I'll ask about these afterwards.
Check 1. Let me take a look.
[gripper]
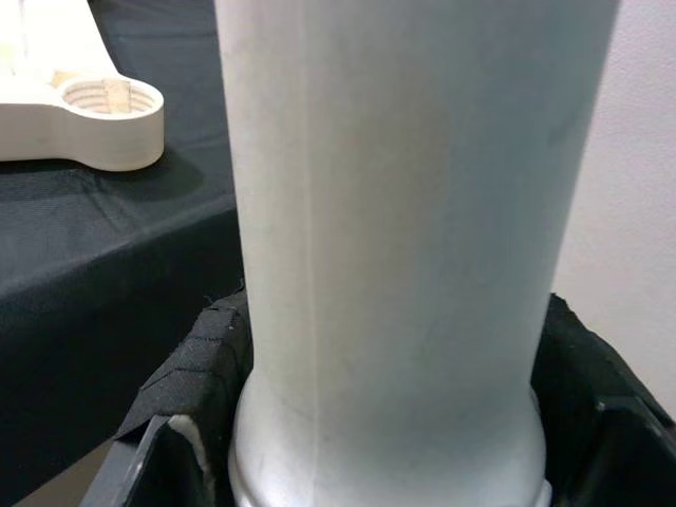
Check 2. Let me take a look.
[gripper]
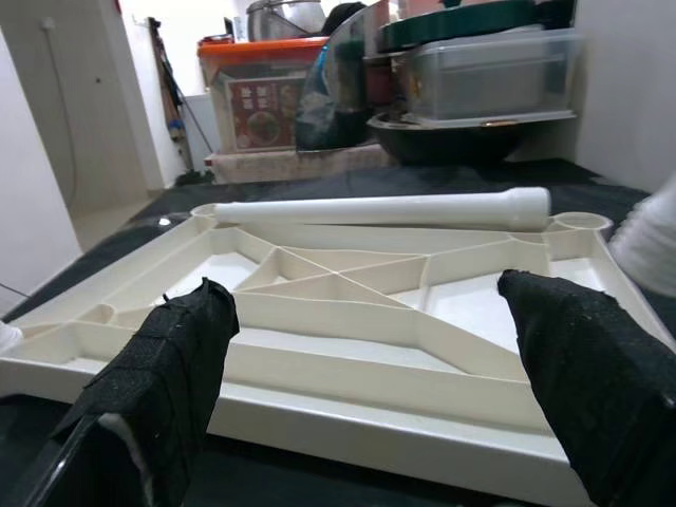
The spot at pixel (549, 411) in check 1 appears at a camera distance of 2.7 in.
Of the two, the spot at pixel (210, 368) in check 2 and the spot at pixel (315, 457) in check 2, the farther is the spot at pixel (315, 457) in check 2.
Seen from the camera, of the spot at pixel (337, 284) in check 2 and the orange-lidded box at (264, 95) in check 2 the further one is the orange-lidded box at (264, 95) in check 2.
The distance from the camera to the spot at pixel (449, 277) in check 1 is 2.1 in.
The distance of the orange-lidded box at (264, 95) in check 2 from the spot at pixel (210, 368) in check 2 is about 42.1 in.
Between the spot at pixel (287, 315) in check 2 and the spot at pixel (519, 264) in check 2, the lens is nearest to the spot at pixel (287, 315) in check 2.
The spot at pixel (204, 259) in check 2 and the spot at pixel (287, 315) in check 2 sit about 7.2 in from each other.
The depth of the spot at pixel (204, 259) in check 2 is 18.8 in.
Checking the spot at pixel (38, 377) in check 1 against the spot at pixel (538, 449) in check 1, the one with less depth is the spot at pixel (538, 449) in check 1.
